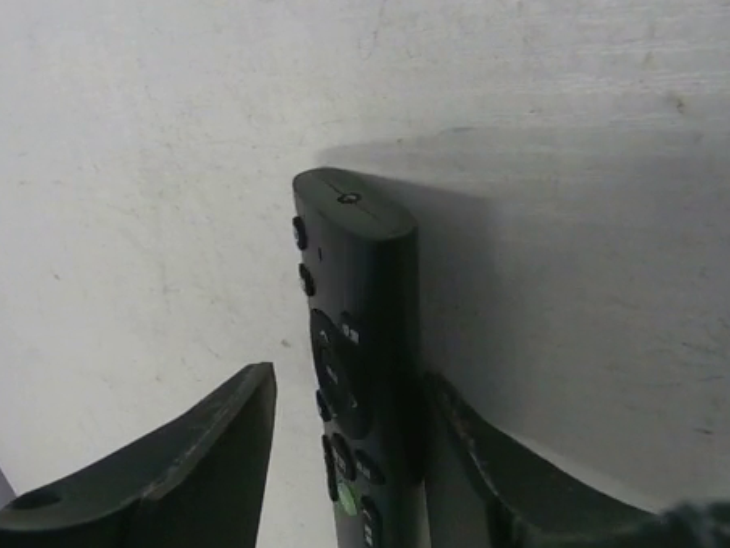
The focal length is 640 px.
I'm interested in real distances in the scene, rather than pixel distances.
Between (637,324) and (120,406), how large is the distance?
211 millimetres

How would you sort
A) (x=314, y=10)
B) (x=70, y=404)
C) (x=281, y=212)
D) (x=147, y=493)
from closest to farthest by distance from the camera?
(x=147, y=493), (x=314, y=10), (x=281, y=212), (x=70, y=404)

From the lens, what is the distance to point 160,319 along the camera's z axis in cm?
20.9

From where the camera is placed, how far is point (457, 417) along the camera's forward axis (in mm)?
109

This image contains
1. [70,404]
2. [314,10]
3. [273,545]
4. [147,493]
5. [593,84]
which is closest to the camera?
[147,493]

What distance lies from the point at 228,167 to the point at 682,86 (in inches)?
4.05

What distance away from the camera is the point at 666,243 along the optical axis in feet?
0.351

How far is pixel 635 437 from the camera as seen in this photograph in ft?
0.416

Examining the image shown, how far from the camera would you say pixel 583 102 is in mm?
105

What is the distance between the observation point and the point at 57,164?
0.202 meters

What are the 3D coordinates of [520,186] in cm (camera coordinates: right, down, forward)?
(2.9, -1.6, 11.8)

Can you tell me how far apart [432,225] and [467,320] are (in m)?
0.023

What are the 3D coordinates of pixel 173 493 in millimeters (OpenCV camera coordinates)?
(-24, 27, 77)

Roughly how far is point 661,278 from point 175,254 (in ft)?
0.435

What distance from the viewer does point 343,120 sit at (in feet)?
0.438

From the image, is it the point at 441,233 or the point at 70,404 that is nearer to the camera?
the point at 441,233

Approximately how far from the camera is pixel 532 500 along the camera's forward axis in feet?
0.244

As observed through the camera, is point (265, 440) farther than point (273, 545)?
No

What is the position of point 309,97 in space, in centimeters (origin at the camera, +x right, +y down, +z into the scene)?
(-1.2, -3.7, 13.6)

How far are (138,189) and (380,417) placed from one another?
0.336 feet

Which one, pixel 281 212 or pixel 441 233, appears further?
pixel 281 212

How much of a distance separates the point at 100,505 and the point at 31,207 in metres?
0.184

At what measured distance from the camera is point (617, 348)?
0.120m
